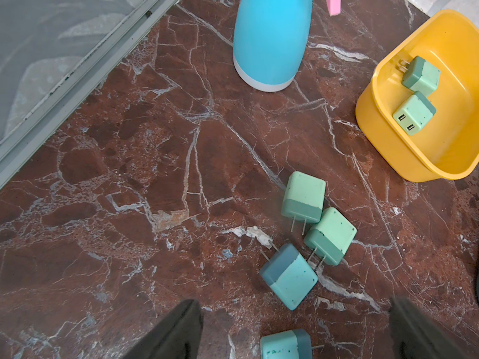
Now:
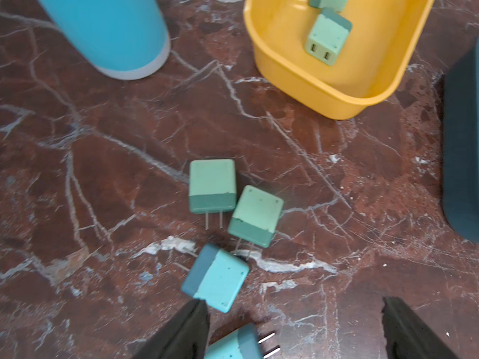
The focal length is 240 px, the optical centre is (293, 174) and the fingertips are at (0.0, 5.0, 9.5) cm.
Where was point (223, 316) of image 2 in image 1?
[280, 313]
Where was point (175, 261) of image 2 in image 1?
[254, 249]
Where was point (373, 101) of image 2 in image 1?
[451, 177]
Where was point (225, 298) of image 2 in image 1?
[296, 297]
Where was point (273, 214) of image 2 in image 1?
[347, 239]
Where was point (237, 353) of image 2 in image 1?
[295, 350]
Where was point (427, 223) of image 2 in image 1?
[460, 296]
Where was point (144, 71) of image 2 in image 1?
[272, 87]
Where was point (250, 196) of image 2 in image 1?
[334, 217]
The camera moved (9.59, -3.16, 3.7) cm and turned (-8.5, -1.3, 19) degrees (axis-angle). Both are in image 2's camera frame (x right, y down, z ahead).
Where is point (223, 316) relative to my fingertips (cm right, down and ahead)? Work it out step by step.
In image 1: (280, 313)
Lens distortion: small
Without the rotation = (280, 313) rotated by (8.5, 1.3, -19) degrees = (323, 266)
Parallax in x = 323 - 223 = 100 px
Pixels from centre = 323 - 293 = 30 px
Depth = (focal length · move right - pixels from centre · move ahead) / parallax = (240 · 9.59 - 30 · 3.7) / 100 = (2301.6 - 111) / 100 = 2190.6 / 100 = 21.9 cm
Right of the camera ≈ -6.4 cm
Down from the camera ≈ 12.1 cm
From the fingertips = (right, down, depth) - fingertips = (-6.4, 12.1, 21.9) - (0.0, 5.0, 9.5) = (-6.4, 7.1, 12.4) cm
Would the fingertips close on that exact spot? no
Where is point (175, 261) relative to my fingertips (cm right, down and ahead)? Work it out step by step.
In image 1: (254, 249)
Lens distortion: small
Without the rotation = (254, 249) rotated by (8.5, 1.3, -19) degrees = (281, 219)
Parallax in x = 281 - 175 = 106 px
Pixels from centre = 281 - 293 = -12 px
Depth = (focal length · move right - pixels from centre · move ahead) / parallax = (240 · 9.59 - (-12) · 3.7) / 106 = (2301.6 - (-44.4)) / 106 = 2346 / 106 = 22.1 cm
Right of the camera ≈ -10.9 cm
Down from the camera ≈ 7.5 cm
From the fingertips = (right, down, depth) - fingertips = (-10.9, 7.5, 22.1) - (0.0, 5.0, 9.5) = (-10.9, 2.5, 12.6) cm
Would the fingertips close on that exact spot? no
